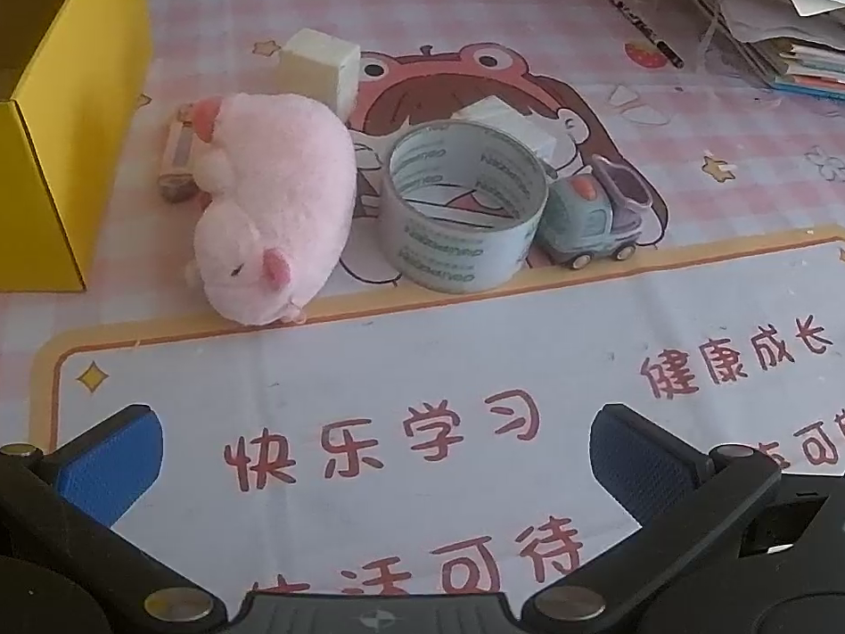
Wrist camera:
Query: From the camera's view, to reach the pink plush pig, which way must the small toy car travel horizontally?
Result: left
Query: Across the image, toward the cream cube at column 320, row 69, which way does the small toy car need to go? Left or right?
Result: left
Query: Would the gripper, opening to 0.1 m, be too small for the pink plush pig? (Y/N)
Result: N
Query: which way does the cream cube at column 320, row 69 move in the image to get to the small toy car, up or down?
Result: down
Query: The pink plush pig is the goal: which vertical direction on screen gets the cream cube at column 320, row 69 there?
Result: down
